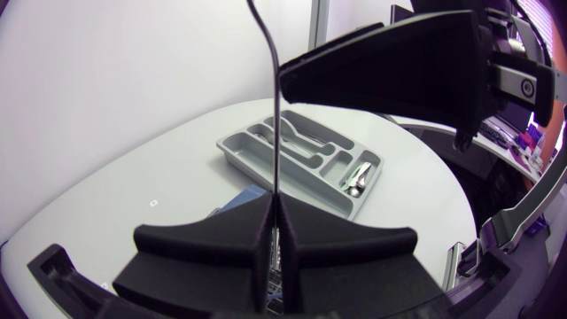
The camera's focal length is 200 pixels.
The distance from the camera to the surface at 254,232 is 5.3 centimetres.
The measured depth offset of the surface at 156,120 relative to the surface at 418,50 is 54.1 centimetres.
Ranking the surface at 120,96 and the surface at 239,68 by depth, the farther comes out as the surface at 239,68.
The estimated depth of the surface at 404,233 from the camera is 4.1 centimetres.
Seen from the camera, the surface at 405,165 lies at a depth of 52.1 centimetres.
